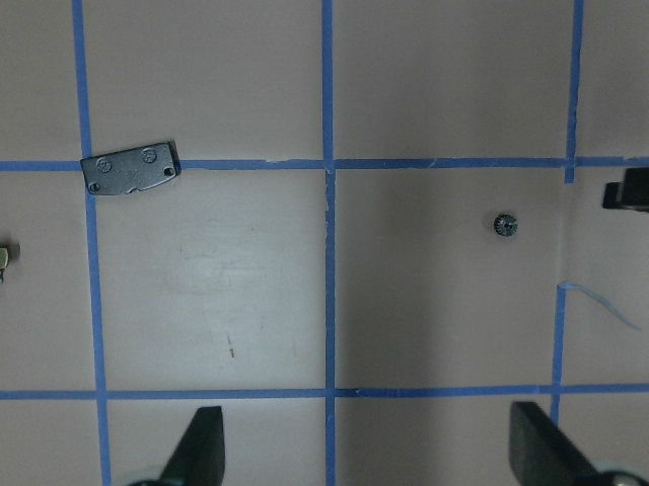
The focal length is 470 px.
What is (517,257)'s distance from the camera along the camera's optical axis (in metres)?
0.485

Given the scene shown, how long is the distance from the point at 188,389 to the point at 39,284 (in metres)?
0.187

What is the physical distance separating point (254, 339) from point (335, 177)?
188 millimetres

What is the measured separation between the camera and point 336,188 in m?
0.473

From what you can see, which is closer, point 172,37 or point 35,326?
point 172,37

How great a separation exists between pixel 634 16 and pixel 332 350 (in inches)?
17.64

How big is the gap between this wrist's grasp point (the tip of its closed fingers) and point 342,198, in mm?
331

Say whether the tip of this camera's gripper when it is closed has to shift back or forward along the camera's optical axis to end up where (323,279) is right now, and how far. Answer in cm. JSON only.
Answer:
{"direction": "forward", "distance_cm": 32.4}

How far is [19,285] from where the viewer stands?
480 mm

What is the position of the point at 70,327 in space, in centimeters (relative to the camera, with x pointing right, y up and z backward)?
(-26.6, -8.6, -48.7)

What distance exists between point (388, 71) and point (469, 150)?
111 millimetres

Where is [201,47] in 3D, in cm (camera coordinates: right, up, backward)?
(-12.2, 19.1, -45.4)

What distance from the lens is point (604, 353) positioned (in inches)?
19.67

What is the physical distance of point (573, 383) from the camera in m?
0.503

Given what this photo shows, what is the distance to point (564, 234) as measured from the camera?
1.582 feet

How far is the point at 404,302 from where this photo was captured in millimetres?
489

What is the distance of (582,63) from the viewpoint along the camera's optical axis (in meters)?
0.461

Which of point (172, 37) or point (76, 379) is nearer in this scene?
point (172, 37)

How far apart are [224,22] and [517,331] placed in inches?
16.91

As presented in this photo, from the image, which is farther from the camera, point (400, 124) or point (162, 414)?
point (162, 414)

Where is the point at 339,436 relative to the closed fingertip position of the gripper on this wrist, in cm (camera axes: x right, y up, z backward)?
(0.0, -15.0, -34.7)

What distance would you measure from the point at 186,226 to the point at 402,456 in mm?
337

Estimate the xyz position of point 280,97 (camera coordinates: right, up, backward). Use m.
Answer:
(-0.046, 0.145, -0.461)

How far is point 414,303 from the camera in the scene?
0.489 metres

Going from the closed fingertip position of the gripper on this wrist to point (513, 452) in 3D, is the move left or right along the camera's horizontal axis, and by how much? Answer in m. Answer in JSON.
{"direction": "right", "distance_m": 0.044}
